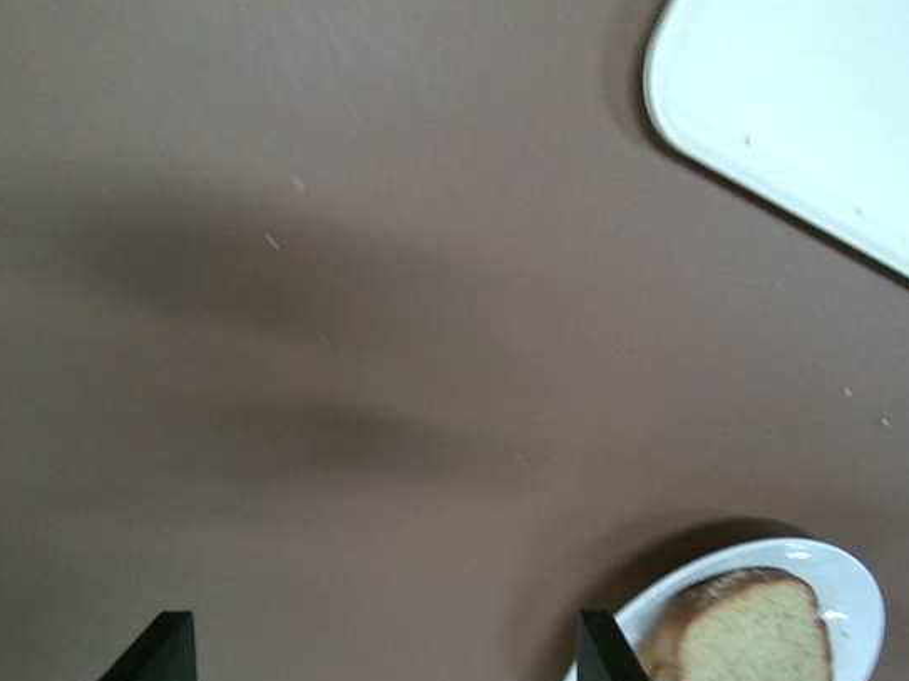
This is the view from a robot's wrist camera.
Is the plate at (846, 588) at a distance of more than 50 cm from the gripper's fingertips, in a straight line? True or false? -> false
From the bread at (742, 638), in which camera directions and by how much does the plate at (846, 588) lie? Left/right, up/down, forward/back please. Measure in centimetres. A rough figure will do. Use signs: + is left and up and forward. -> -7, 2, 3
